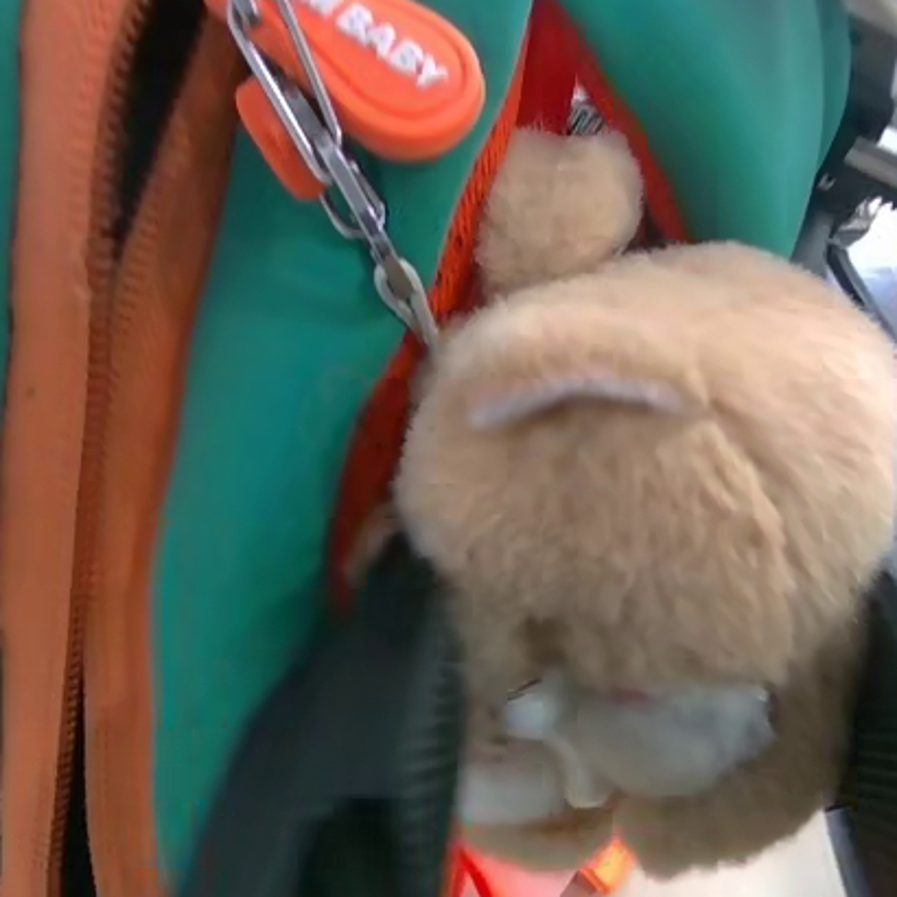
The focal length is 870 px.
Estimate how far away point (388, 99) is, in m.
0.069
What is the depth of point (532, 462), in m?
0.076
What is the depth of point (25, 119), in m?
0.068
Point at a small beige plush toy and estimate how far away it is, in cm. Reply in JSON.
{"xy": [653, 471], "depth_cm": 7.3}
